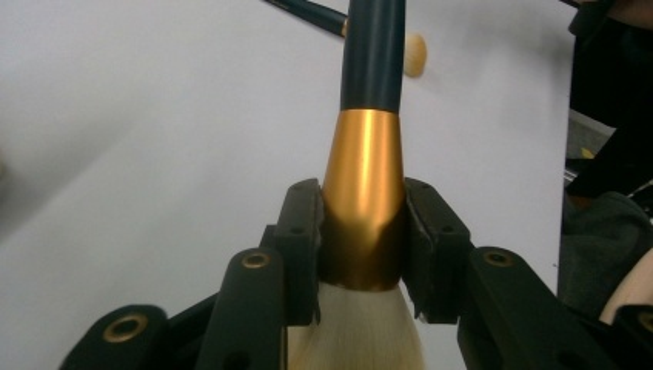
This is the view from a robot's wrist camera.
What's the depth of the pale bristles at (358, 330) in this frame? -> 6.9 cm
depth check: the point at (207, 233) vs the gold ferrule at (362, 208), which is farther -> the point at (207, 233)
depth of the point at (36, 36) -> 22.3 cm
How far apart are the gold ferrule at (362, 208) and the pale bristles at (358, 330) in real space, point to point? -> 2.5 cm
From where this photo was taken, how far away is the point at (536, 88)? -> 32.7 cm
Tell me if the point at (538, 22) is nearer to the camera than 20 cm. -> no
